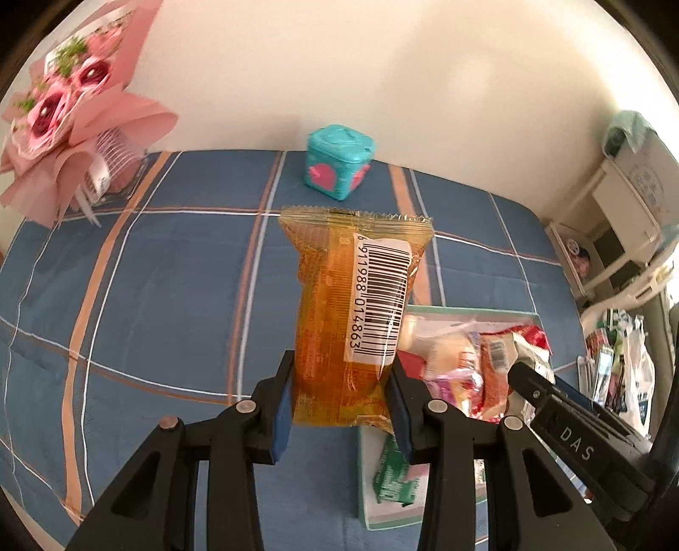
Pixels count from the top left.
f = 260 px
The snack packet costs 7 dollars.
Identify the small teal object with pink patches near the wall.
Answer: It is a small lidded container.
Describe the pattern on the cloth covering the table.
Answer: It has a plaid pattern of orange and white lines crossing a blue background.
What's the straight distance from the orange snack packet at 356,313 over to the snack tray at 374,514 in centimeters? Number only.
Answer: 23.9
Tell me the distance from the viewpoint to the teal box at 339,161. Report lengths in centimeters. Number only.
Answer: 30.6
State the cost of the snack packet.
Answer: The snack packet costs 7 dollars.
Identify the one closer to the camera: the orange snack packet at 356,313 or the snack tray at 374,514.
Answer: orange snack packet
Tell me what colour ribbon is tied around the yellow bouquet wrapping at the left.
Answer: The bouquet wrapping is pink, not yellow.
